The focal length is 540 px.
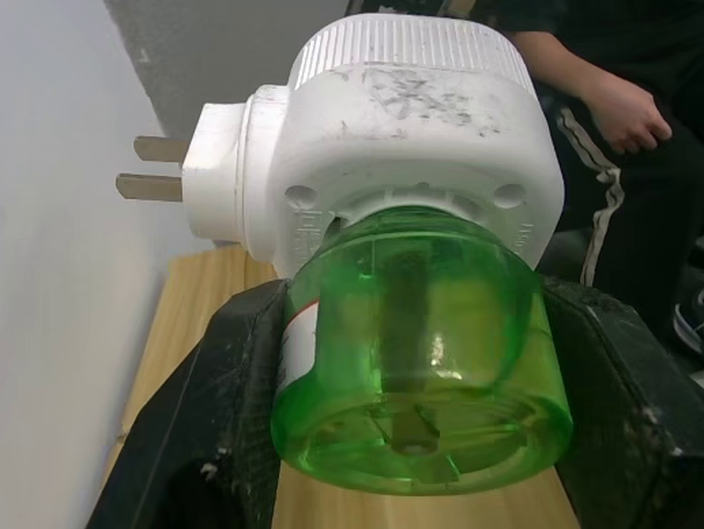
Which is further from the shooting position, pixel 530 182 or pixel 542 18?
pixel 542 18

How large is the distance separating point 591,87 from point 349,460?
89.9 cm

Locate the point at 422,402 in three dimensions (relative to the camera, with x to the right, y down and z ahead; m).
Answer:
(0.008, 0.016, 0.064)

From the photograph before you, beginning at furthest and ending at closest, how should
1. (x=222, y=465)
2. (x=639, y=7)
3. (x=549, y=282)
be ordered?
(x=639, y=7)
(x=549, y=282)
(x=222, y=465)

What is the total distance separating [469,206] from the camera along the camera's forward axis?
85 millimetres

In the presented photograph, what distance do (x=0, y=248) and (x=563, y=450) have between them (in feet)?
1.240

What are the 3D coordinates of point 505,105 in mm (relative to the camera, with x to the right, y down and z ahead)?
(27, -28, 92)

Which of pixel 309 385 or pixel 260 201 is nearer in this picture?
pixel 309 385

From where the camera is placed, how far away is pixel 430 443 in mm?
74

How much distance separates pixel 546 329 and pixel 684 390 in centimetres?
1.8

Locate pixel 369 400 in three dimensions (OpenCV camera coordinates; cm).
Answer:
(0.2, 1.6, 6.3)

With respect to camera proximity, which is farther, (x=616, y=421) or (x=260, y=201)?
(x=260, y=201)

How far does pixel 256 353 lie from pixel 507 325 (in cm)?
3.2

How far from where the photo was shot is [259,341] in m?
0.072

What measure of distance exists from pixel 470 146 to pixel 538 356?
3.3 cm

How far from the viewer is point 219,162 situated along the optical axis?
0.100 metres

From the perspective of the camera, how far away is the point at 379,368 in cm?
6.4

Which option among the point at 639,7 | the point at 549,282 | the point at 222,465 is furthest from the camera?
the point at 639,7

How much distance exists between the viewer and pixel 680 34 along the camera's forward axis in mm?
888

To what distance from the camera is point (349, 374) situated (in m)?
0.065

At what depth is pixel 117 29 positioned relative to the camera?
0.630 m

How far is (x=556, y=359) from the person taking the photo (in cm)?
7.2

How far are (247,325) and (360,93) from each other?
0.043 meters
